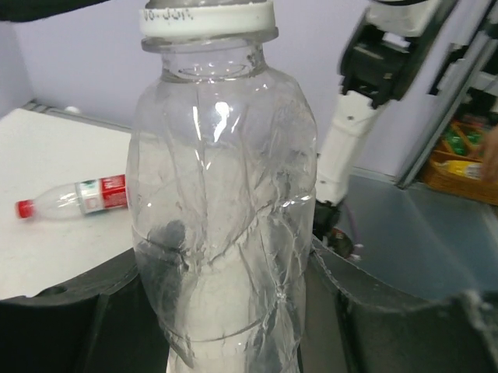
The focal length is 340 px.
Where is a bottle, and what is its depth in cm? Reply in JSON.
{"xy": [70, 201], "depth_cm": 61.8}
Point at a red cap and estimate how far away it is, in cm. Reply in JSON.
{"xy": [24, 205], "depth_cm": 59.7}
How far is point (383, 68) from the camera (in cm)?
42.5
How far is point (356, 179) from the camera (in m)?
0.88
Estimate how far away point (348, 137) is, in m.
0.50
